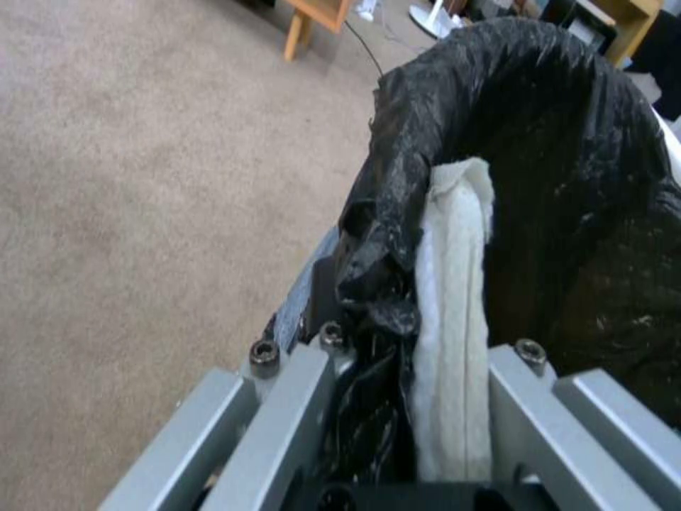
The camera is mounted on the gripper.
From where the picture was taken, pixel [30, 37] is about 764mm away.
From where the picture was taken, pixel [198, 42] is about 1047mm away.
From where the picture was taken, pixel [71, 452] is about 412mm away.
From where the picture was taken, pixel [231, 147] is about 844mm away.
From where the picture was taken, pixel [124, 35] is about 914mm away.
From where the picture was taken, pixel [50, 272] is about 513mm away.
